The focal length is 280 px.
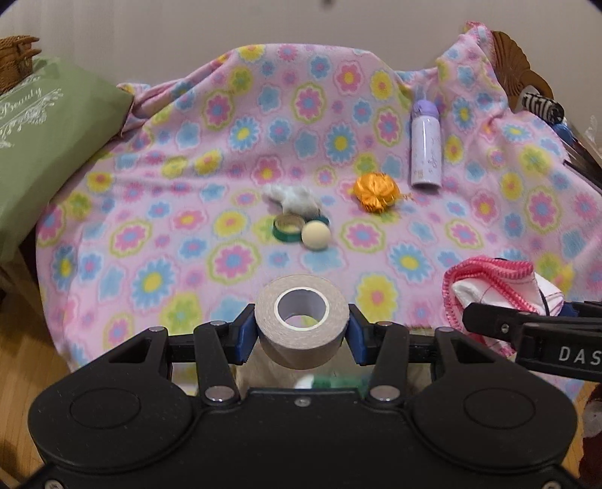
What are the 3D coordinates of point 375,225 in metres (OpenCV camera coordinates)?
(0.112, -0.031, 0.428)

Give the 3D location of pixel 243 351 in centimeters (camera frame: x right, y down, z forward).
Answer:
(-2.5, 4.3, 10.8)

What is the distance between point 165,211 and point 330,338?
0.394m

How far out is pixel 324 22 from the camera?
1.438 ft

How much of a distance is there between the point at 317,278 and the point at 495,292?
0.112 m

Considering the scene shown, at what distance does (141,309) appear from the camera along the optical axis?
0.286 metres

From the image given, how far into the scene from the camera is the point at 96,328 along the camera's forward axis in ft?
0.859

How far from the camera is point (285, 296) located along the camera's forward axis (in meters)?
0.141

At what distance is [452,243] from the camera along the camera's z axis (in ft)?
1.307

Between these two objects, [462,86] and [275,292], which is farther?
[462,86]

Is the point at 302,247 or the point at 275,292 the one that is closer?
the point at 275,292

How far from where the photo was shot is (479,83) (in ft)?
1.410

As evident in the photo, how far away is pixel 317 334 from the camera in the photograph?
12.4 centimetres

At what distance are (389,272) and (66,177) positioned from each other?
52.3 cm

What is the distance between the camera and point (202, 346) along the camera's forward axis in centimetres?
8.4

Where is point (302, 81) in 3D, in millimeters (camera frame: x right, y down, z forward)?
(-2, -318, 476)

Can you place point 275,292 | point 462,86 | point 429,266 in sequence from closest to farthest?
point 275,292, point 429,266, point 462,86

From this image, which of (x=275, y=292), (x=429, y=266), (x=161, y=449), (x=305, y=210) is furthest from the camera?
(x=305, y=210)

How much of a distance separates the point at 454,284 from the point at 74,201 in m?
0.520

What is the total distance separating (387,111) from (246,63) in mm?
294

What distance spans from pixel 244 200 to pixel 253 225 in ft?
0.239

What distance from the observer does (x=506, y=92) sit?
50.3 centimetres

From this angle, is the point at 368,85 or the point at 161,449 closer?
the point at 161,449
